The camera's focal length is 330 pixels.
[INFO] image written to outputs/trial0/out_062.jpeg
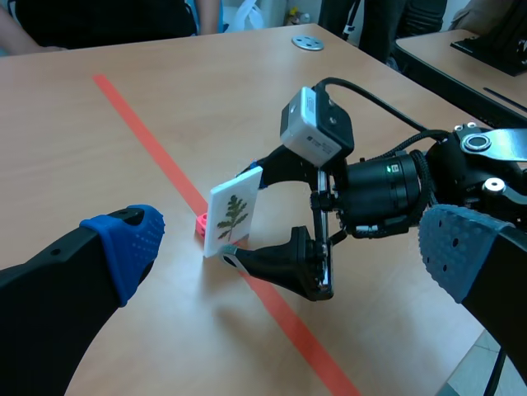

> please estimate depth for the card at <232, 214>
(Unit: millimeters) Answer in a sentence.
Its depth is about 285 mm.
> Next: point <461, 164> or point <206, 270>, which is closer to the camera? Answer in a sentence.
It looks like point <461, 164> is nearer.
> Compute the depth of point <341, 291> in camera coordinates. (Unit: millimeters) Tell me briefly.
318 mm from the camera.
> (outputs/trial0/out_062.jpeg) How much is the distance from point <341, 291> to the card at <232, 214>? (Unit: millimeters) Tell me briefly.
Close to 133 mm.
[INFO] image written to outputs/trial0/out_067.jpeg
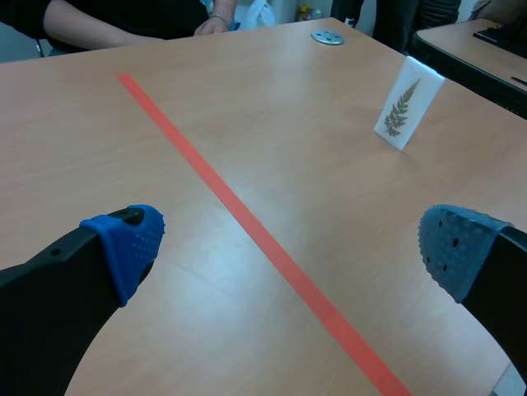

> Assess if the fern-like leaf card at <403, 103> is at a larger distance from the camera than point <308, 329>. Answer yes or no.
yes
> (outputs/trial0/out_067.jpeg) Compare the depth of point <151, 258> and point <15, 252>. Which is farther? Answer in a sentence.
Point <15, 252> is farther.
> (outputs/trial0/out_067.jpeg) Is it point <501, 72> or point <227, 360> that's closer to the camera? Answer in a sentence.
Point <227, 360> is closer to the camera.
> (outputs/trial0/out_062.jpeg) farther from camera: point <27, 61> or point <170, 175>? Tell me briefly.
point <27, 61>
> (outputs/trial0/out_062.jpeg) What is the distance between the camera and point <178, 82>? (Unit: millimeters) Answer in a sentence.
The camera is 494 mm from point <178, 82>.
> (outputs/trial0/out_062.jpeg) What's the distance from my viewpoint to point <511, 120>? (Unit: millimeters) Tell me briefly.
About 702 mm from the camera.
